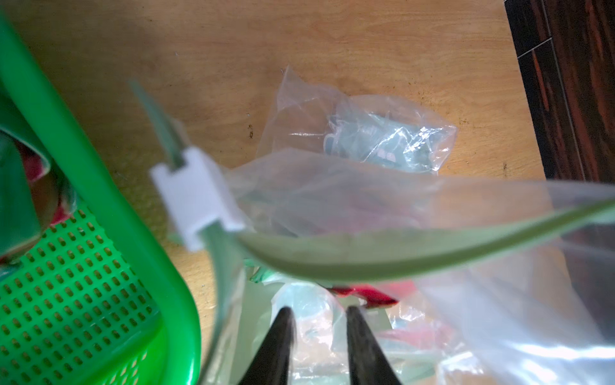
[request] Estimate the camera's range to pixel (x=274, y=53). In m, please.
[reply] 0.246 m.
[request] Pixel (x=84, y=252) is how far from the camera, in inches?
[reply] 6.7 in.
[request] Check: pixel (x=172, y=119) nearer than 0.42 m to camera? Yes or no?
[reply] Yes.
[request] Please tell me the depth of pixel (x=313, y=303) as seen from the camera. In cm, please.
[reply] 22.3 cm.
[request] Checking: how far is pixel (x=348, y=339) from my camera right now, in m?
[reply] 0.090 m.
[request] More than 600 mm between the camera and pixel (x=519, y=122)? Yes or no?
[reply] No.
